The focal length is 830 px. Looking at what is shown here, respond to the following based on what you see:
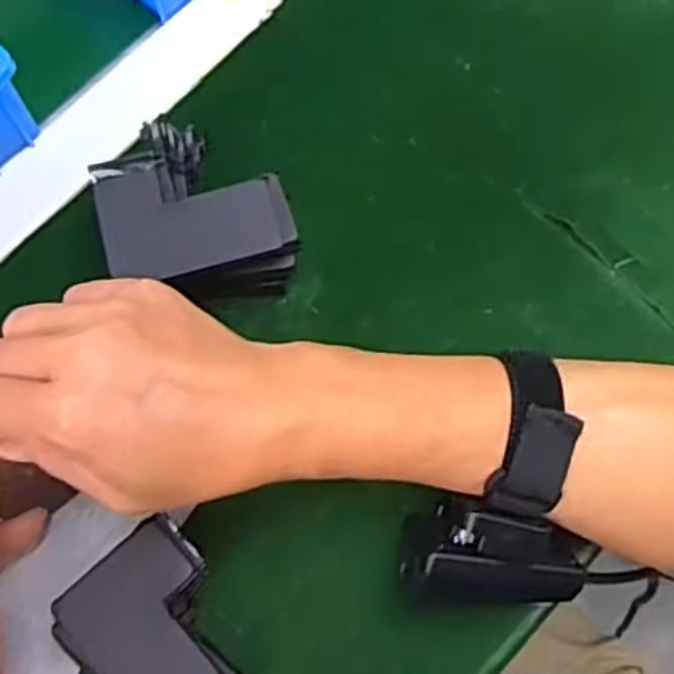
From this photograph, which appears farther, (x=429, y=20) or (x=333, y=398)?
(x=429, y=20)

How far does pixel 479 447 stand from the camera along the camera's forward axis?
307mm

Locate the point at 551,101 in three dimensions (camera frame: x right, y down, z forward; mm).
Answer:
(109, -119, 424)

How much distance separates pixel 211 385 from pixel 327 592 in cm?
12.3

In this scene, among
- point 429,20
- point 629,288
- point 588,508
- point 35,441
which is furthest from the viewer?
point 429,20

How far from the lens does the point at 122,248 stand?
365 mm

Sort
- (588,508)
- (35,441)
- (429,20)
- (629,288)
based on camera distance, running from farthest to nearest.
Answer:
(429,20) > (629,288) > (588,508) > (35,441)

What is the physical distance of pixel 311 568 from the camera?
36.1 centimetres

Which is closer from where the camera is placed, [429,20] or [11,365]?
[11,365]

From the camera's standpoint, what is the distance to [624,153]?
0.417 meters

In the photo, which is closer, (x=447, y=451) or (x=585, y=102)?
(x=447, y=451)

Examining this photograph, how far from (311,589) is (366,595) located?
2.4cm

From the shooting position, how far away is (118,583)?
338 mm

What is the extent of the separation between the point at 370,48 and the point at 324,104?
0.131ft

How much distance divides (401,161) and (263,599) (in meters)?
0.224

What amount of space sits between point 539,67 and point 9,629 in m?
0.368

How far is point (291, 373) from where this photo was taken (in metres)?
0.303

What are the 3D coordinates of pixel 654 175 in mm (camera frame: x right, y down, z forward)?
(158, -80, 415)

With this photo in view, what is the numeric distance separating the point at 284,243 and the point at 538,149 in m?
0.142

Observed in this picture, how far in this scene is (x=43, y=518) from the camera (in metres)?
0.358

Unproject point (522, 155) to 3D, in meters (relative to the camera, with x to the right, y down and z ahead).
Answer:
(0.092, -0.090, 0.415)

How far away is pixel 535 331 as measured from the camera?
39.3cm

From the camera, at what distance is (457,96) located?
0.429 m
